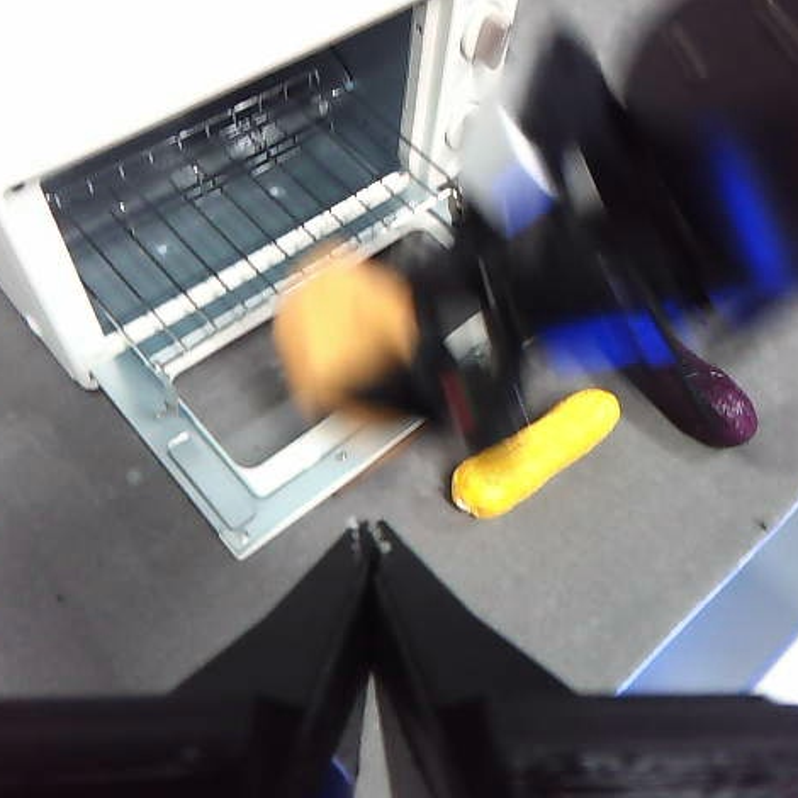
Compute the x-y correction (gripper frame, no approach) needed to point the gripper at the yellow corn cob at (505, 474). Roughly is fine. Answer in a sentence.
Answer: Go 82 millimetres to the right and 142 millimetres down.
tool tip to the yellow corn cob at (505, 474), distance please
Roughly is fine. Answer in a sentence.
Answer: That's about 358 millimetres.
